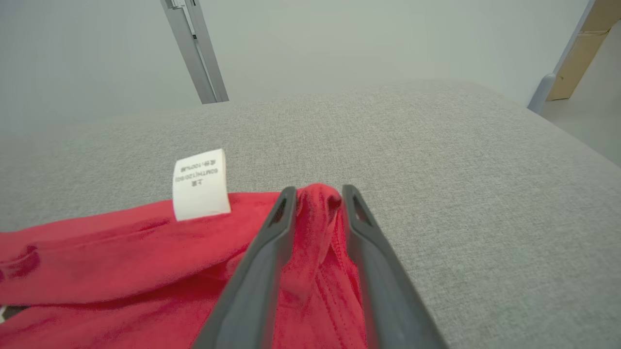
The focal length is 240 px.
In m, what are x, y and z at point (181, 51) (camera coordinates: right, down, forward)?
(-0.310, -0.295, 0.565)

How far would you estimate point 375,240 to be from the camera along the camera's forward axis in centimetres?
7.2

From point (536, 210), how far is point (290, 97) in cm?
30.8

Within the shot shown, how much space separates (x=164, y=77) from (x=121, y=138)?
39.6 centimetres

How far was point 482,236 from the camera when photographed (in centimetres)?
16.4

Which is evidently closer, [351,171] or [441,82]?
[351,171]

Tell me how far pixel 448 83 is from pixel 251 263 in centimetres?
41.8

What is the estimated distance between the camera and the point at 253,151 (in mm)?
241

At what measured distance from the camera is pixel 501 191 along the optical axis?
193 mm

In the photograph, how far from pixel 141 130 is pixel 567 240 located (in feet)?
1.415

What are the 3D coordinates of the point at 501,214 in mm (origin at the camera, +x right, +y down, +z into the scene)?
(144, 30, 176)

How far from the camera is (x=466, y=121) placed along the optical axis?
0.273m

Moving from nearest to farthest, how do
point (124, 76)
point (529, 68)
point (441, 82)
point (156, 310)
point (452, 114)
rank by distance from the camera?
point (156, 310) → point (452, 114) → point (441, 82) → point (124, 76) → point (529, 68)

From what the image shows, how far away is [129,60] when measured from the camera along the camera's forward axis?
56.3cm

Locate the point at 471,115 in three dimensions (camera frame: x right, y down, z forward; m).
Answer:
(0.195, -0.071, 0.286)

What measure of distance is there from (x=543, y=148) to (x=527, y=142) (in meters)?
0.015

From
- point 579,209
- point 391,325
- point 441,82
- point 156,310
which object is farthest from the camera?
point 441,82

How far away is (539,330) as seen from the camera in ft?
0.406

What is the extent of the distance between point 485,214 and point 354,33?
54.0 centimetres

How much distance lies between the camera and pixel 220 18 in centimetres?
52.9

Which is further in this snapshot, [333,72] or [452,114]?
[333,72]

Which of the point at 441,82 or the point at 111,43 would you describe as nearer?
the point at 441,82

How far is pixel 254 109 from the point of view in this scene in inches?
12.89
